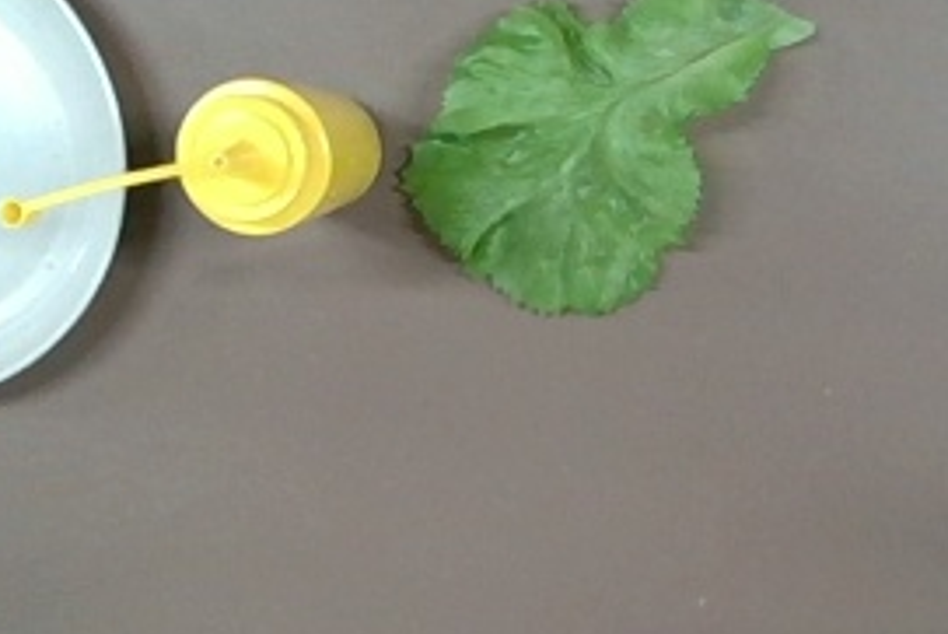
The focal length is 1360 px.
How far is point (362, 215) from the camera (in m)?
0.560
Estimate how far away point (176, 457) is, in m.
0.579
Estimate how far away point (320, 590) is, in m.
0.589
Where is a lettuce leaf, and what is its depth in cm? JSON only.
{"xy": [554, 169], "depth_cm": 54.1}
